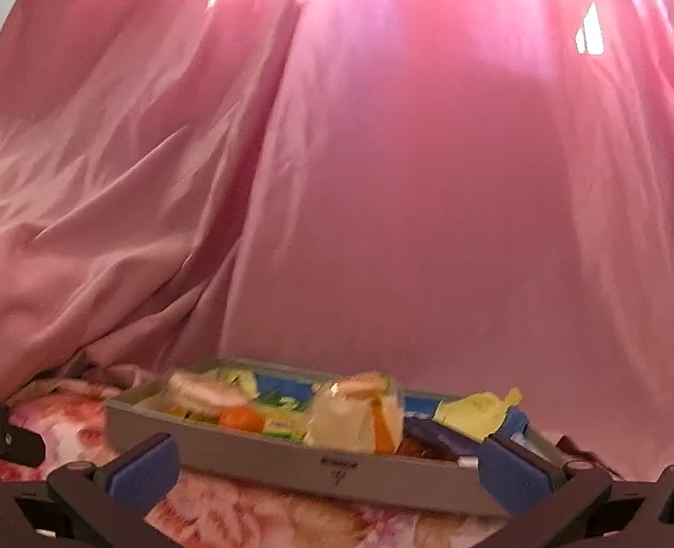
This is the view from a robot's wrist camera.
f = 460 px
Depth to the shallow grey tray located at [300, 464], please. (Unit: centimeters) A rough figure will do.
Roughly 29 cm from the viewpoint.
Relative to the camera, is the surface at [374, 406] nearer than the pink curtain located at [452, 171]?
Yes.
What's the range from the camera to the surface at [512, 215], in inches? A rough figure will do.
Roughly 25 in.
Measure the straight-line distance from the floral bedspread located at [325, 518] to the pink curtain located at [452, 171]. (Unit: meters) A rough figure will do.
Roughly 0.48 m in a straight line.
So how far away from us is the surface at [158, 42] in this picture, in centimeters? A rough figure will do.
About 65 cm.
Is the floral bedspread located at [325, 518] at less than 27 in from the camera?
Yes.
